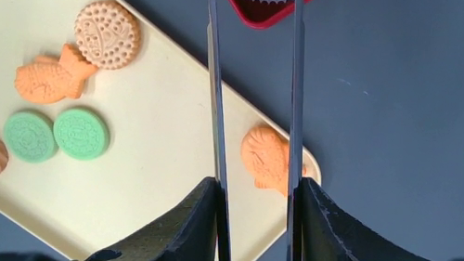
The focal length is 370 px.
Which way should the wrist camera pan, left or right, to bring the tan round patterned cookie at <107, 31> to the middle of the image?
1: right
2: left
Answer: 2
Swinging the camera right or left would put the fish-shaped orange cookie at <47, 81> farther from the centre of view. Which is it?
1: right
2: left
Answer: 1
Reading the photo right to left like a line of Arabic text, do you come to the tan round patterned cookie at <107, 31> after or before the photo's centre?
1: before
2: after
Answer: 2
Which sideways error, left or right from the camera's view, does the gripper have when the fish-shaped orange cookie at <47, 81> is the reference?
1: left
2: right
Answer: 2
